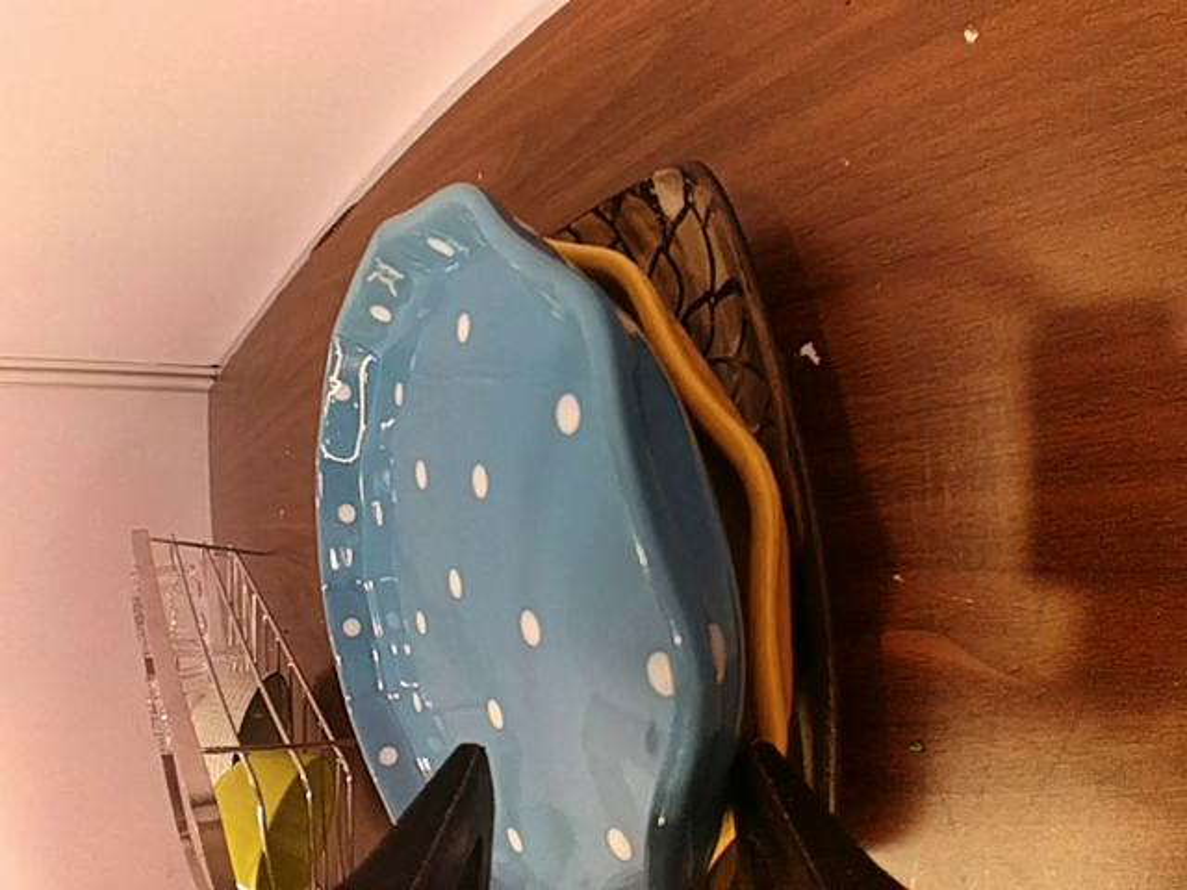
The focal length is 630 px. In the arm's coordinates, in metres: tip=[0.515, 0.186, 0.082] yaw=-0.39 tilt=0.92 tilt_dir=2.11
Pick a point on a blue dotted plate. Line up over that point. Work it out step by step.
Blue dotted plate: at (529, 584)
Spot straight below the gripper: (811, 683)
Offset right in the image ≈ -0.038 m
Offset up in the image ≈ 0.027 m
Image right, in the arm's axes = (cos(yaw), sin(yaw)) = (cos(-0.39), sin(-0.39)) = (0.925, -0.380)
Image up, in the arm's axes = (-sin(yaw), cos(yaw)) = (0.380, 0.925)
Move = offset right * image right + offset up * image up = -0.038 * (0.925, -0.380) + 0.027 * (0.380, 0.925) = (-0.025, 0.039) m
Goal = tip + move = (0.515, 0.186) + (-0.025, 0.039) = (0.490, 0.225) m
Distance to move = sqrt((-0.025)^2 + 0.039^2) = 0.046 m
Already lined up (within 0.02 m)? 0.046 >= 0.02, so no
